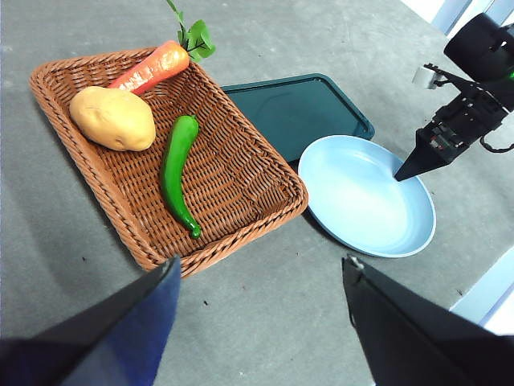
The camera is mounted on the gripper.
Closer to the jaws, the orange-red carrot located at (151, 67) or is it the glossy dark-green pepper located at (177, 173)?

The glossy dark-green pepper

do i go right to grab the plate located at (361, 201)?

Yes

Forward gap along the approach axis between gripper tips and the brown woven wicker basket located at (249, 186)? Report lengths in m.

0.297 m

How do I get my jaws over to the tan-yellow potato located at (113, 119)? Need all three directions. Report lengths in m.

Left: 0.153 m, up: 0.011 m and forward: 0.263 m

what sideways move puts the gripper in line with the brown woven wicker basket located at (249, 186)? Report lengths in m.

Left: 0.016 m

